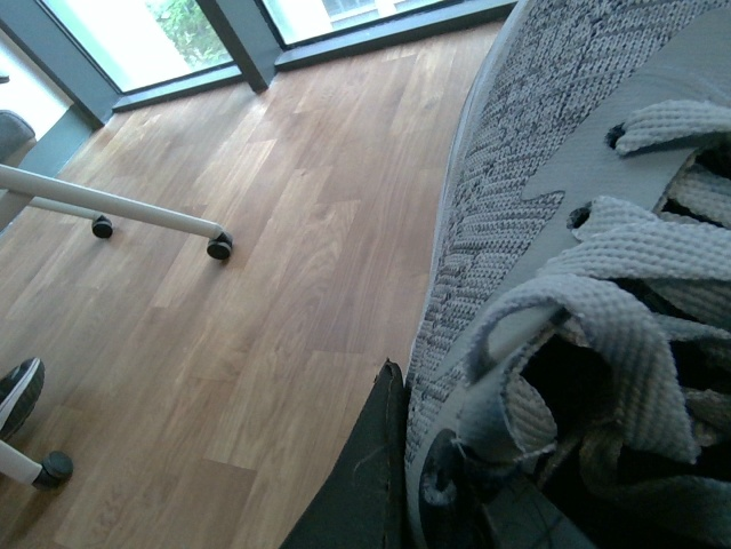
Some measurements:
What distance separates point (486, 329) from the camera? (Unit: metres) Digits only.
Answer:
0.06
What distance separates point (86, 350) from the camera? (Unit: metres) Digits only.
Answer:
1.00
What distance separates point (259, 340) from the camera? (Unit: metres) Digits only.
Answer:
0.80
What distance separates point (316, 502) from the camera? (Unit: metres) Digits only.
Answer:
0.06
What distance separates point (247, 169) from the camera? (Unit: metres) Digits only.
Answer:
1.19
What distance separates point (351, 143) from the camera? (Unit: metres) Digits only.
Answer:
1.07
